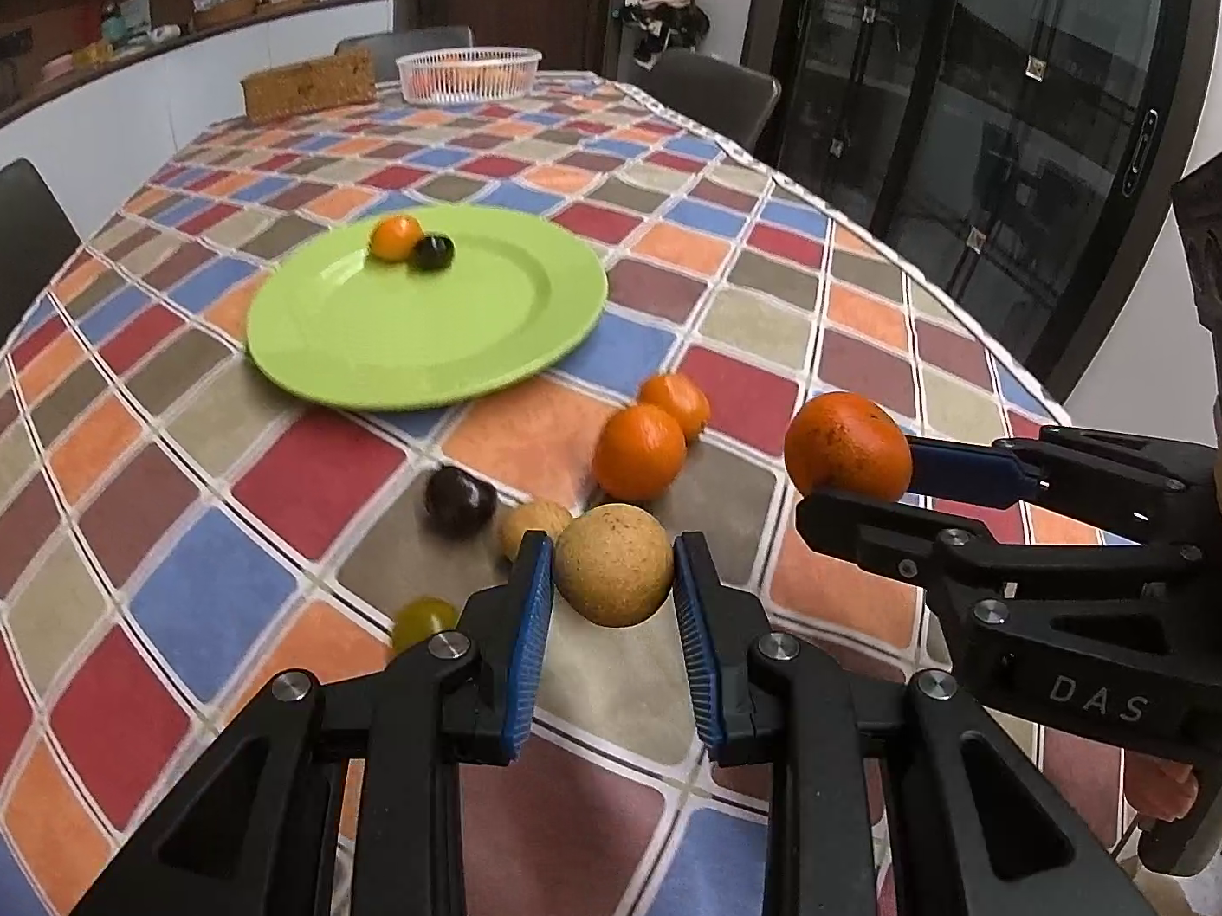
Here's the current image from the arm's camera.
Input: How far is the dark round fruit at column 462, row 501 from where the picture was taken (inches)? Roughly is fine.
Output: The depth of the dark round fruit at column 462, row 501 is 7 in.
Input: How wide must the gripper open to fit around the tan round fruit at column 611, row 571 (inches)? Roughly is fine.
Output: The tan round fruit at column 611, row 571 is approximately 1 in in width.
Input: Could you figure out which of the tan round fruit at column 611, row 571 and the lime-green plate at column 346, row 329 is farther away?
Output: Of the tan round fruit at column 611, row 571 and the lime-green plate at column 346, row 329, the camera is farther from the lime-green plate.
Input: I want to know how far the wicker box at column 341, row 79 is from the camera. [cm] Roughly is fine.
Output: In camera coordinates, the wicker box at column 341, row 79 has a depth of 72 cm.
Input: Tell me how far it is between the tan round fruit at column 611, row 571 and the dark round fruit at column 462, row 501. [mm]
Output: The 3D distance between the tan round fruit at column 611, row 571 and the dark round fruit at column 462, row 501 comes to 100 mm.
